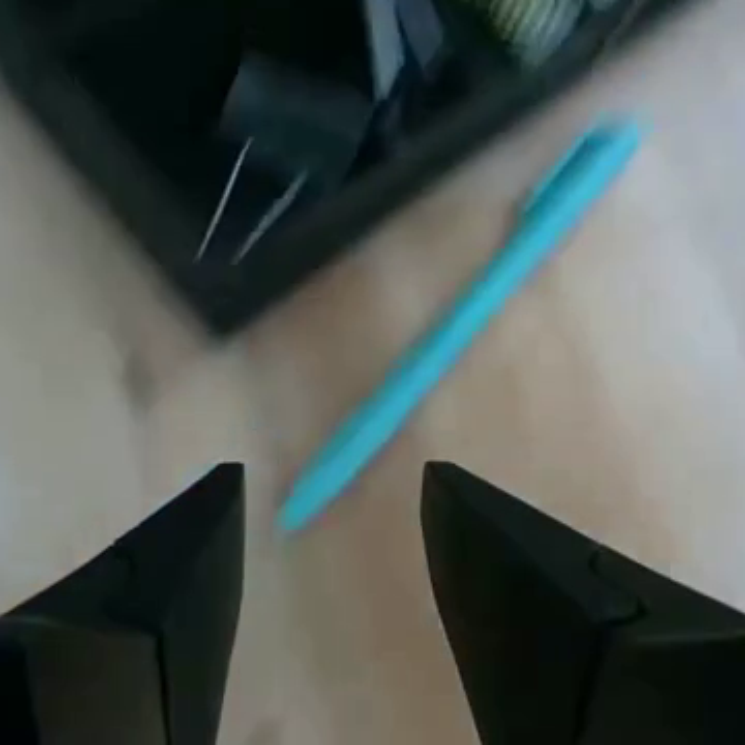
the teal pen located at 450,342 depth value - 15.0 cm
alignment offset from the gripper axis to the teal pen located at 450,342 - Right by 2.8 cm and up by 1.2 cm
